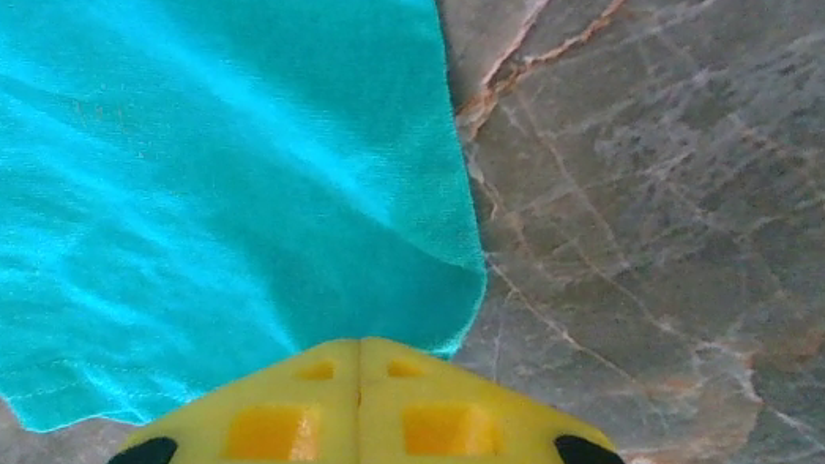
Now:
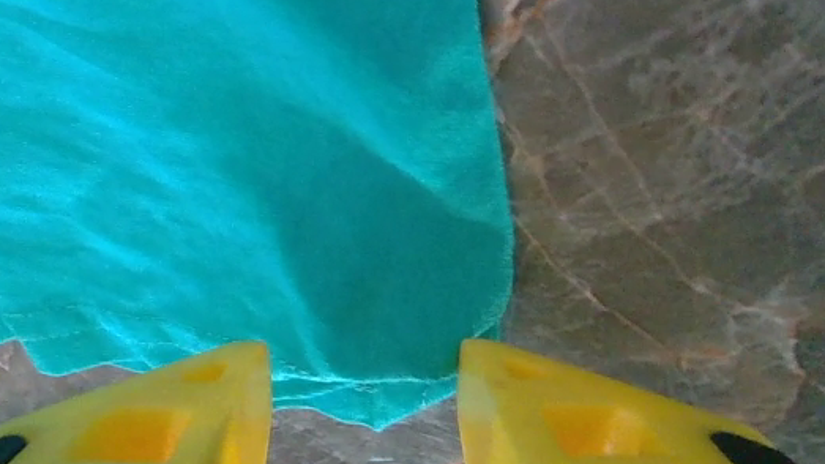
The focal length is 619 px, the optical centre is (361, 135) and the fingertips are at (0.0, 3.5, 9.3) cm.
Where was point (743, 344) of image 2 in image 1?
[707, 377]
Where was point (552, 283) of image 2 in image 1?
[532, 326]
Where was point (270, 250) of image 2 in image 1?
[261, 300]
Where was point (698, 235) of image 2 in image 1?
[662, 281]
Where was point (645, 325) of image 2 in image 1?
[618, 362]
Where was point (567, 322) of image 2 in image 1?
[548, 361]
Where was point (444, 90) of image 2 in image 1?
[419, 155]
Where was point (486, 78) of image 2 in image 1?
[458, 143]
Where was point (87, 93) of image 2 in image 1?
[73, 157]
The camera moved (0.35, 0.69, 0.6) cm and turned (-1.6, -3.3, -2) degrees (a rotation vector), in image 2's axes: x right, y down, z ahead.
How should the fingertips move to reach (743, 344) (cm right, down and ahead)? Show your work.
Same point in image 1: (707, 377)
Lens distortion: small
Without the rotation = (707, 377) rotated by (1.6, 3.3, 2) degrees = (743, 378)
Shift in y = 378 − 344 = 34 px
Pixels from centre = 378 − 135 = 243 px
Depth = (focal length × move down − pixels from centre × move ahead) ÷ shift = (619 × 0.69 − 243 × 0.6) ÷ 34 = (427.11 − 145.8) ÷ 34 = 281.31 ÷ 34 = 8.3 cm
Right of the camera = (x − centre x) × depth ÷ focal length = (743 − 361) × 8.3 ÷ 619 = 5.1 cm
Down from the camera = (y − centre y) × depth ÷ focal length = (344 − 135) × 8.3 ÷ 619 = 2.8 cm
Offset = (right, down, depth) − fingertips = (5.1, 2.8, 8.3) − (0.0, 3.5, 9.3) = (5.1, -0.7, -1.0) cm
Between the fingers? no
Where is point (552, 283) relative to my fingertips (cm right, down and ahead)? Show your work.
Same point in image 1: (532, 326)
Lens distortion: small
Without the rotation = (532, 326) rotated by (1.6, 3.3, 2) degrees = (563, 317)
Shift in y = 317 − 283 = 34 px
Pixels from centre = 317 − 135 = 182 px
Depth = (focal length × move down − pixels from centre × move ahead) ÷ shift = (619 × 0.69 − 182 × 0.6) ÷ 34 = (427.11 − 109.2) ÷ 34 = 317.91 ÷ 34 = 9.4 cm
Right of the camera = (x − centre x) × depth ÷ focal length = (552 − 361) × 9.4 ÷ 619 = 2.9 cm
Down from the camera = (y − centre y) × depth ÷ focal length = (283 − 135) × 9.4 ÷ 619 = 2.2 cm
Offset = (right, down, depth) − fingertips = (2.9, 2.2, 9.4) − (0.0, 3.5, 9.3) = (2.9, -1.3, 0.1) cm
Between the fingers? maybe
